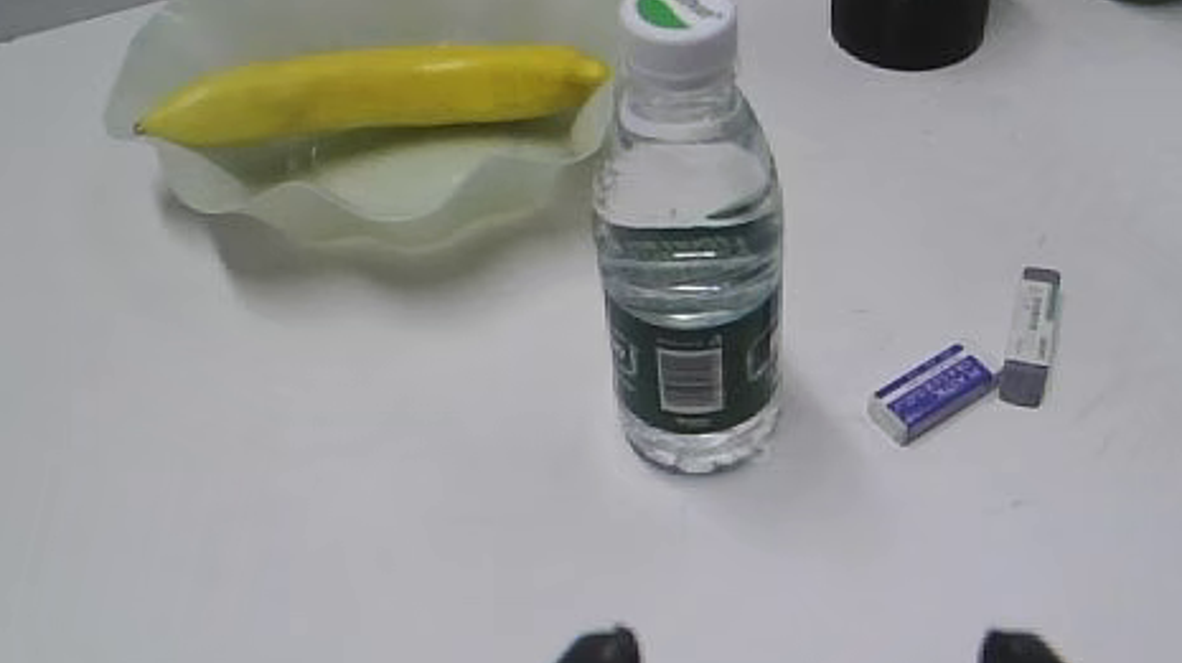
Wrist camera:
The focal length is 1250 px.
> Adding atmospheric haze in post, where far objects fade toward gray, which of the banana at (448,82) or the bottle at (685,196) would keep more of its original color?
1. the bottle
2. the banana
1
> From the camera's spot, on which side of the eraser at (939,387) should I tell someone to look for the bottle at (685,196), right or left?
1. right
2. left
2
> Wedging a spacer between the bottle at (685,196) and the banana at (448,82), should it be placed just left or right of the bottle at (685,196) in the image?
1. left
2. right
1
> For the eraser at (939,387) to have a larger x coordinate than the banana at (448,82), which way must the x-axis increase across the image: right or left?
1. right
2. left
1
